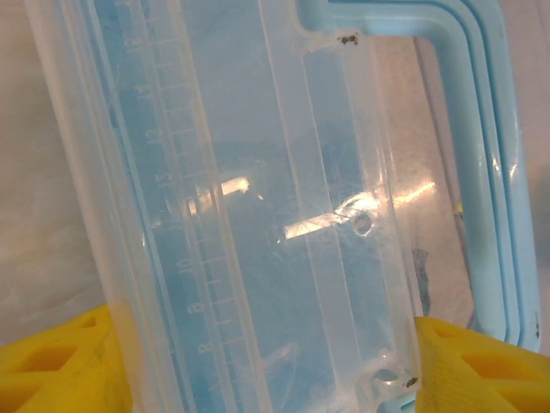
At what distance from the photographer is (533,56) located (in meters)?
0.490

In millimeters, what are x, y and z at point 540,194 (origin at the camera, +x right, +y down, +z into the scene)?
(437, -25, 538)

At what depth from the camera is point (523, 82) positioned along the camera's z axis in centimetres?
50.7

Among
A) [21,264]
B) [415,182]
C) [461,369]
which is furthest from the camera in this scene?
[415,182]

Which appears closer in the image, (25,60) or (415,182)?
(25,60)

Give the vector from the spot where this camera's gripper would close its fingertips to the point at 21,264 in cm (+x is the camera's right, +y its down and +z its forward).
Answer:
(-12.0, -0.8, 6.8)

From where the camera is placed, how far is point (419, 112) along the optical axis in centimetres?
52.1

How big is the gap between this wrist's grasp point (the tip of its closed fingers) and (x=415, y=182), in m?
0.452

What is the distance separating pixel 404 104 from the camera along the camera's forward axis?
48.4 centimetres

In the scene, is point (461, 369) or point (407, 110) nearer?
point (461, 369)

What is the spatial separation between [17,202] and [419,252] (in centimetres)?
46.6

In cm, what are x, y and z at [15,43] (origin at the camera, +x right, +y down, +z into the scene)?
(-12.6, -8.3, 16.7)

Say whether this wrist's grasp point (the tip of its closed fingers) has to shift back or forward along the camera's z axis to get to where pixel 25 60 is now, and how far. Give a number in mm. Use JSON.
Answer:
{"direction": "forward", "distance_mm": 75}

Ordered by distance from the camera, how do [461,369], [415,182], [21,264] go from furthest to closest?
[415,182], [21,264], [461,369]

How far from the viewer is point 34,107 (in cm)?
17.0

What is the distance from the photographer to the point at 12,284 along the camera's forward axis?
158 millimetres

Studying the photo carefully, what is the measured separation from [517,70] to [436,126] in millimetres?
132

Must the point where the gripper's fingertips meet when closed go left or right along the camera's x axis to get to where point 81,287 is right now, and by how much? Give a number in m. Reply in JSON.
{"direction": "left", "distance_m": 0.101}

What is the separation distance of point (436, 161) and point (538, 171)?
0.158 metres

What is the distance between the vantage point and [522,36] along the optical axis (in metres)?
0.489

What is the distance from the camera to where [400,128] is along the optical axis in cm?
46.9

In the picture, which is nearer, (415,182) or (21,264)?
(21,264)

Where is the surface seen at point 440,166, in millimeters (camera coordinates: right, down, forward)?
(287, -72, 564)

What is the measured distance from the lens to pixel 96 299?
0.602 feet

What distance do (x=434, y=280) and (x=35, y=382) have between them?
1.775 feet

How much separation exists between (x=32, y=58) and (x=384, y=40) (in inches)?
16.77
